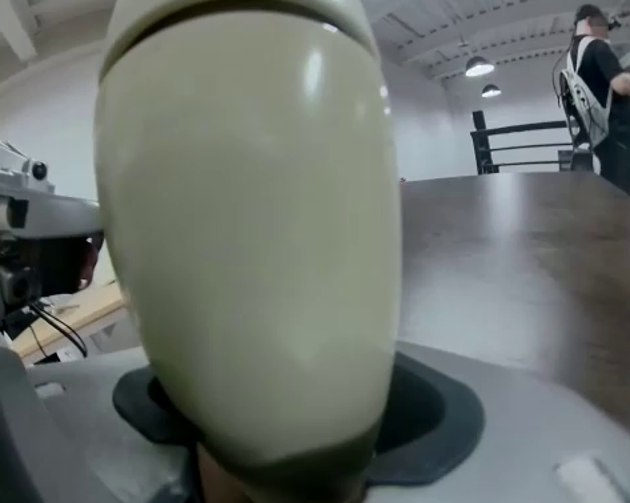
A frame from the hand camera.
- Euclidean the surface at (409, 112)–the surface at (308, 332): 157.8 inches
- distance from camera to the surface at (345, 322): 1.8 inches
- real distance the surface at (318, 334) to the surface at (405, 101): 158.3 inches
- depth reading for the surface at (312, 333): 1.7 inches
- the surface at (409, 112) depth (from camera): 112.6 inches
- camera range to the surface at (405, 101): 109.6 inches
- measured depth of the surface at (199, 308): 1.5 inches
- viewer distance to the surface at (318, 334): 1.7 inches
